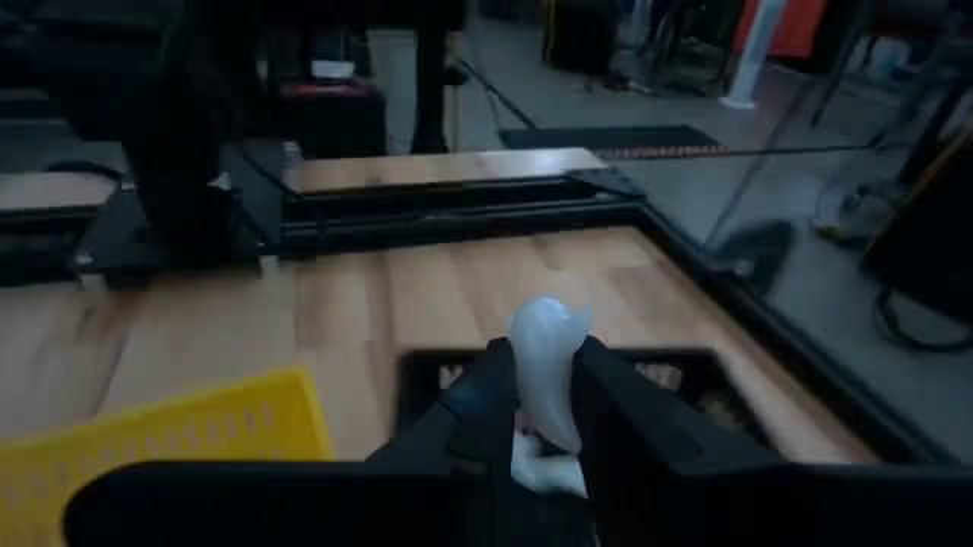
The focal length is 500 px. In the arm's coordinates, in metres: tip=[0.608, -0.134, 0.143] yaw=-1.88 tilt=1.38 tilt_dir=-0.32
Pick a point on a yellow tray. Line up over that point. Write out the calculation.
Yellow tray: pixel (251, 420)
Where the gripper would land: (537, 359)
Error right in the picture ~ -0.103 m
Error up in the picture ~ 0.059 m (measured parallel to the ground, though from here the point appears below the landing spot)
Picture right, in the arm's axes = (cos(yaw), sin(yaw)) = (cos(-1.88), sin(-1.88)) = (-0.304, -0.953)
Picture up, in the arm's axes = (-sin(yaw), cos(yaw)) = (0.953, -0.304)
Move = error right * picture right + error up * picture up = -0.103 * (-0.304, -0.953) + 0.059 * (0.953, -0.304) = (0.088, 0.080) m
Goal = tip + move = (0.608, -0.134) + (0.088, 0.080) = (0.696, -0.054) m
Distance to move = sqrt(0.088**2 + 0.080**2) = 0.119 m
Lined up already (within 0.02 m)? 0.119 >= 0.02, so no
